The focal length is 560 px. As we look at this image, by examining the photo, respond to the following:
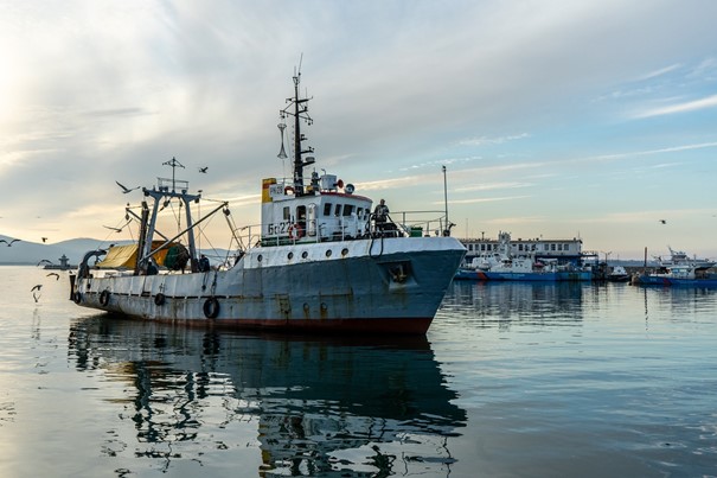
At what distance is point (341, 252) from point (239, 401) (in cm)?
1069

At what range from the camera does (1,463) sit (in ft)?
31.7

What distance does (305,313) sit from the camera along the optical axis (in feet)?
82.5

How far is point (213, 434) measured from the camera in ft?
36.5

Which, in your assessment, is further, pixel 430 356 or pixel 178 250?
pixel 178 250

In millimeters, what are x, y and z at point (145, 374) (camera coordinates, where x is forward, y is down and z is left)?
(17641, 4231, 6681)

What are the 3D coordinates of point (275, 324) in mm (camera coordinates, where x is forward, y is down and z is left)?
(26047, 3946, 3836)

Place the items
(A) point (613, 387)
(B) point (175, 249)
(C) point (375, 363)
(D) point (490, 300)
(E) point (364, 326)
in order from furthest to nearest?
(D) point (490, 300) → (B) point (175, 249) → (E) point (364, 326) → (C) point (375, 363) → (A) point (613, 387)

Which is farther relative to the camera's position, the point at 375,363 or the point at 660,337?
the point at 660,337

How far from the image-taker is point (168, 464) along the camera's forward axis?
9.46 metres

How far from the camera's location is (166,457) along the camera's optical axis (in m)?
9.81

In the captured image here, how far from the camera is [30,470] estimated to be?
930 centimetres

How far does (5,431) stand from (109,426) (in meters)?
1.98

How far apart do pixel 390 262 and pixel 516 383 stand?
8448 mm

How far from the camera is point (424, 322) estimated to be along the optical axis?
23.9m

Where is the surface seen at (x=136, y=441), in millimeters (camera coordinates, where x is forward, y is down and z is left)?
(10672, 3839, 4199)

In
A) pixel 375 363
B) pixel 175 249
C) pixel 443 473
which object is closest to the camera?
pixel 443 473

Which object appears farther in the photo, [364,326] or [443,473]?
[364,326]

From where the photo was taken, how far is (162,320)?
32.2 meters

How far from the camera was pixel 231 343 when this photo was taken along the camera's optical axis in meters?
23.9

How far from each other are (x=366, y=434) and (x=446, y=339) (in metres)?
15.0

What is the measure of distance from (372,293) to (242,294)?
7.27 m

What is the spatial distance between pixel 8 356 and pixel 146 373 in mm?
7377
